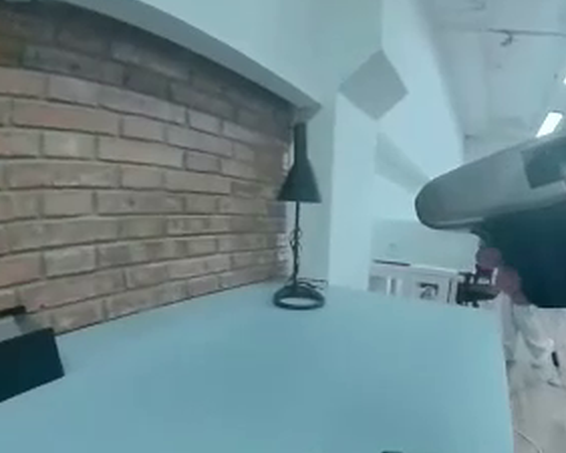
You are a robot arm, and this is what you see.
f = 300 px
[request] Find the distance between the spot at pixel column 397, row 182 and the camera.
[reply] Estimated at 2490 mm.
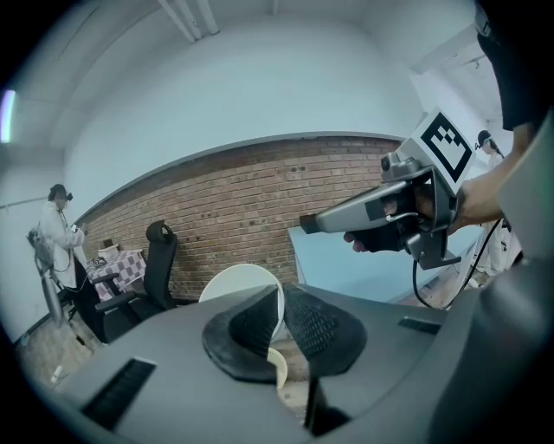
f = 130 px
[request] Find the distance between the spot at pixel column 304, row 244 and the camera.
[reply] Estimated at 703 mm.
